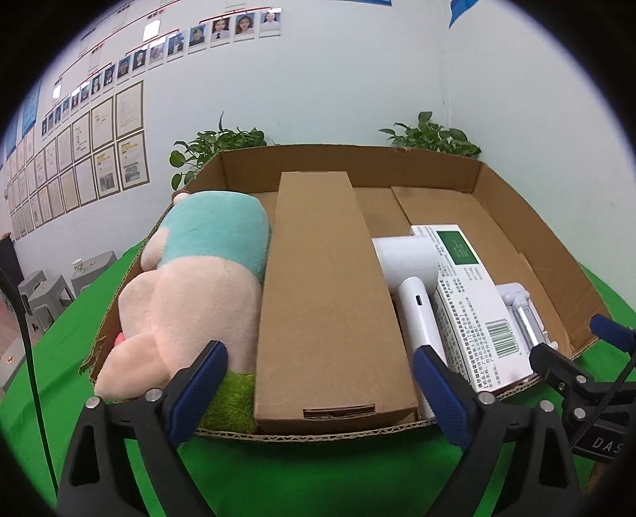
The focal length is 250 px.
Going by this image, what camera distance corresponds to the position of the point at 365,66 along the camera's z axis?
0.87m

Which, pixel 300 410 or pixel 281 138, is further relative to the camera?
pixel 281 138

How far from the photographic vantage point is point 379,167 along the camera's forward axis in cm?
35.1

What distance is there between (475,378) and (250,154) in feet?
1.24

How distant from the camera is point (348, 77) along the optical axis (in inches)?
35.62

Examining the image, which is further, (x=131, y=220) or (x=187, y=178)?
(x=131, y=220)

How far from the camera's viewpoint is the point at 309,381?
0.11 metres

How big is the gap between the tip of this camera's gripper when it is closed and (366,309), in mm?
32

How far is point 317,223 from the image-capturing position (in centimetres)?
19.5

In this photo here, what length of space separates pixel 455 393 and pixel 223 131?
1.22 meters

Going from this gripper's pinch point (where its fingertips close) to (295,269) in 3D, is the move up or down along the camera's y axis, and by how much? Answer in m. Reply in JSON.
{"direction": "up", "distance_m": 0.038}

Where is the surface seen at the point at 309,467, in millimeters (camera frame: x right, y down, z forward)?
(-7, 128, 125)

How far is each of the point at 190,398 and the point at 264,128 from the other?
1.24m

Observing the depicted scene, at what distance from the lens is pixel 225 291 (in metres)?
0.13

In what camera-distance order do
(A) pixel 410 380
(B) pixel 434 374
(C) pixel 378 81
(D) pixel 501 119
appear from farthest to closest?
(C) pixel 378 81 > (D) pixel 501 119 > (A) pixel 410 380 > (B) pixel 434 374

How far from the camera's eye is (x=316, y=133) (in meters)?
1.05

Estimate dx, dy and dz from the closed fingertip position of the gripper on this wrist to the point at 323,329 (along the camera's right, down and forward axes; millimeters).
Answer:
(2, -5, -2)

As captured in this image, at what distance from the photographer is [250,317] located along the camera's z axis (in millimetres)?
136

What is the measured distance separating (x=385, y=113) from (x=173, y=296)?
4.169ft

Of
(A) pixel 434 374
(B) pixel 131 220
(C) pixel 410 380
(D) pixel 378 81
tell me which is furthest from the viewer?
(B) pixel 131 220

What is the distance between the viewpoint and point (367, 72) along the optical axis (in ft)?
2.92

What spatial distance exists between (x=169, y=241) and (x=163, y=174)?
1333 millimetres

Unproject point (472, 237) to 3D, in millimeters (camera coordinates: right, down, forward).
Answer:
(215, -52, 296)

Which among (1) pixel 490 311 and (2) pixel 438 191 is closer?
(1) pixel 490 311

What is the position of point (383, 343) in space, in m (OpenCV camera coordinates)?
(0.034, 0.037, 0.124)

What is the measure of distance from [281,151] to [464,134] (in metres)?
1.04

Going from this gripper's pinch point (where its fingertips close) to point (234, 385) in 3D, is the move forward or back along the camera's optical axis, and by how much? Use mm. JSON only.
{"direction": "back", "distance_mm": 21}
